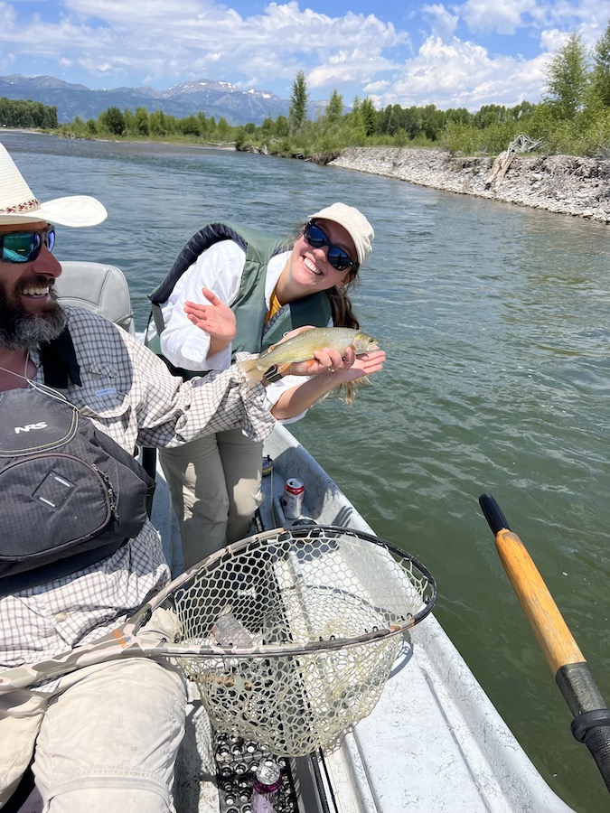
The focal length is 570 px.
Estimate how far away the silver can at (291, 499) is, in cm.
343.8
